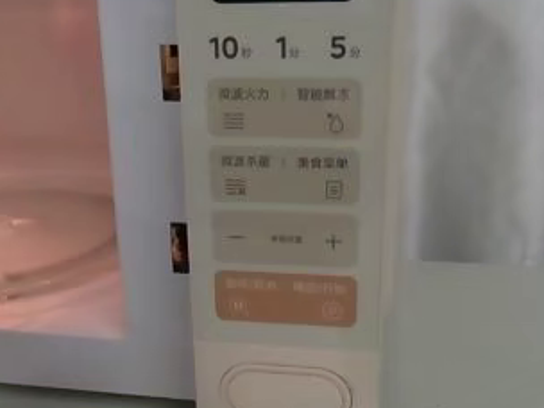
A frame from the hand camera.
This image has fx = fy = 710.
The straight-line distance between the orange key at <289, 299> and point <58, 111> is 37.6 cm.
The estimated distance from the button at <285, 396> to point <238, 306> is 4.6 cm.
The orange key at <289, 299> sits 29.1 cm from the camera.
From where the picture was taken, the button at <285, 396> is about 30.7 cm away.
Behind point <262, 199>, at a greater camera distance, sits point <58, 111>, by 31.6 cm.
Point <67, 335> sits 31.6 cm from the camera.
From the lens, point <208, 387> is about 31.1 cm away.
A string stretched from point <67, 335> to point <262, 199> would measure 11.4 cm.
